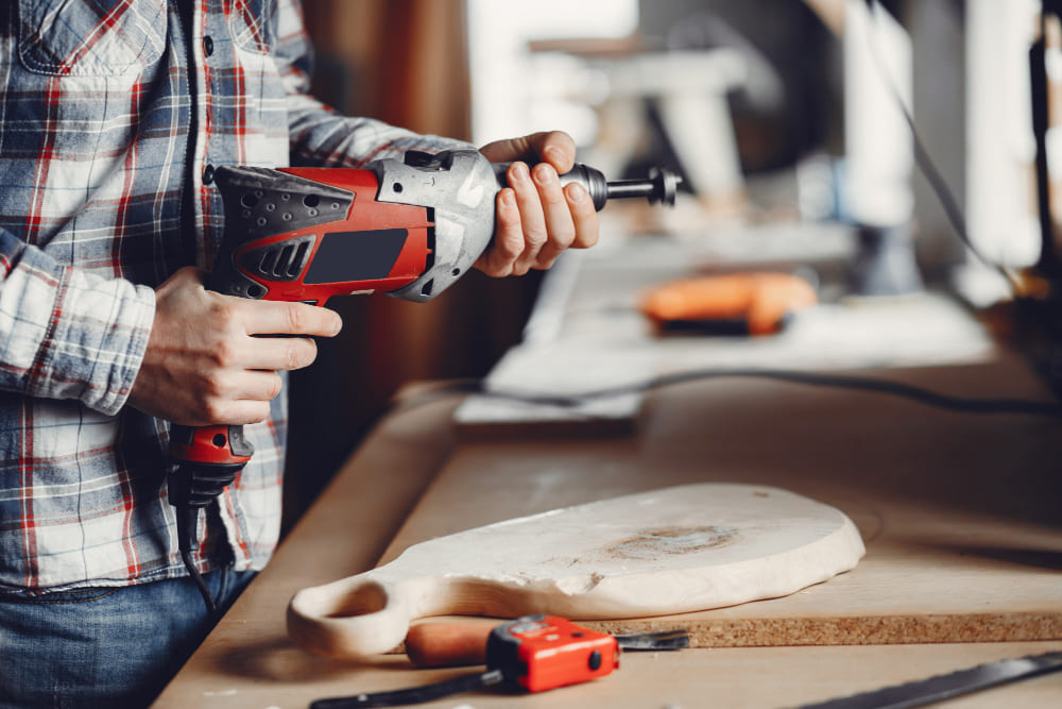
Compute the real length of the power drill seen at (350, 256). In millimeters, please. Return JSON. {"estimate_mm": 374}
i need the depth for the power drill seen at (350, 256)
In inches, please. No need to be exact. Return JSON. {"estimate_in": 39}
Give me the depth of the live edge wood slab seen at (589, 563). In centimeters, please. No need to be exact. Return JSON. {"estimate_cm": 94}
